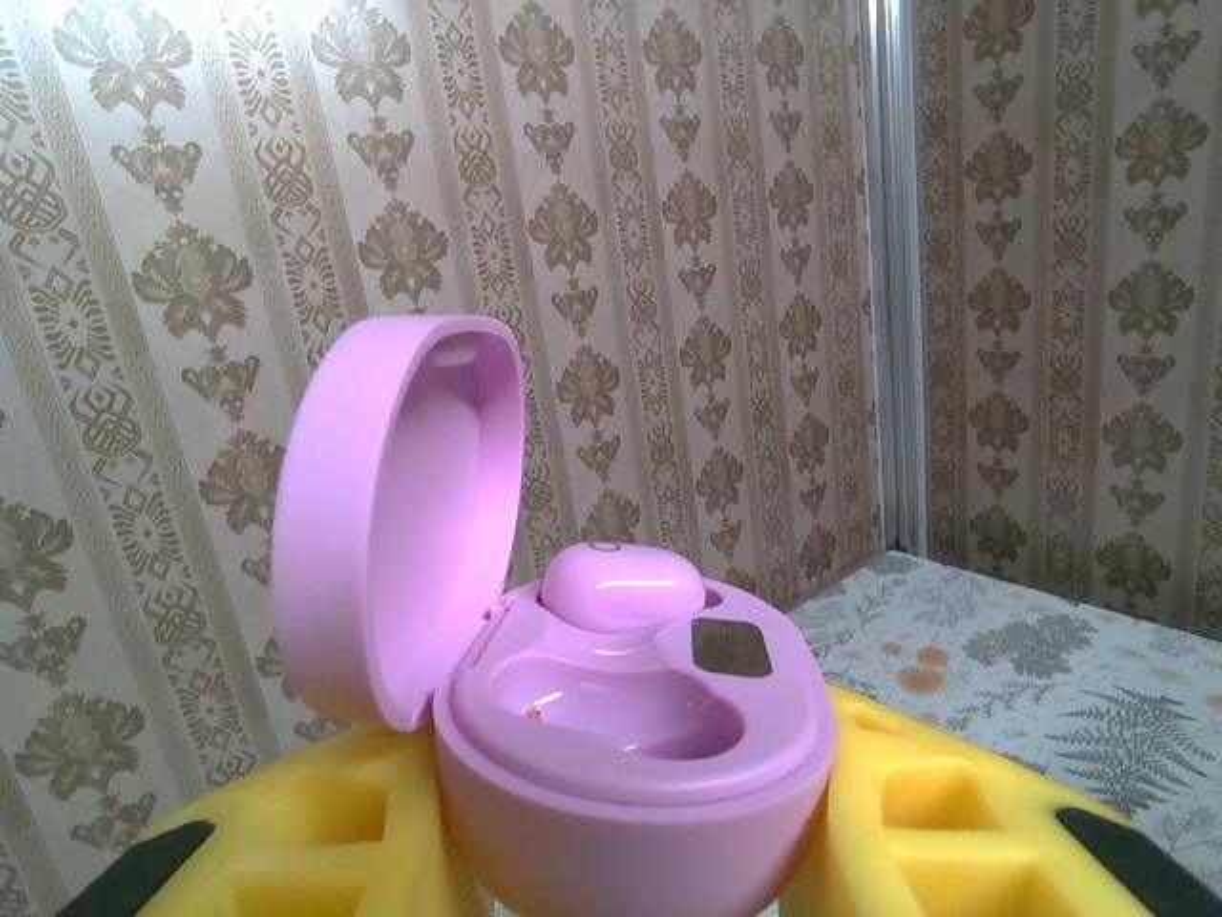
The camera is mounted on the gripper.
right or left: where does the lid have to go to get to the seated earbud? right
In image coordinates, is the lid located right or left of the pink charging case located at [638, 726]? left
In this photo, would you say the seated earbud is down or up from the pink charging case located at [638, 726]? up
Down or up in the picture: which way must the lid go to end up at the pink charging case located at [638, 726]? down
